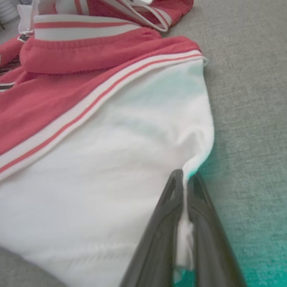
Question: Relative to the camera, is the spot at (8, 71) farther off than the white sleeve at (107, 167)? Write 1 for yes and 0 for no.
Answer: 1

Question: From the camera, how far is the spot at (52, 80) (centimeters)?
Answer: 16 cm.

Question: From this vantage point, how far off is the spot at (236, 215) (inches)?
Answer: 3 in.

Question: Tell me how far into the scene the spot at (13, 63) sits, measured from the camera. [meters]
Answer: 0.21 m.

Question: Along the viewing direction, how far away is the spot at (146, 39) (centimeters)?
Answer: 15 cm.

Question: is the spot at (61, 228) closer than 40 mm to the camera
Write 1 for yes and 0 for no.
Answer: 0

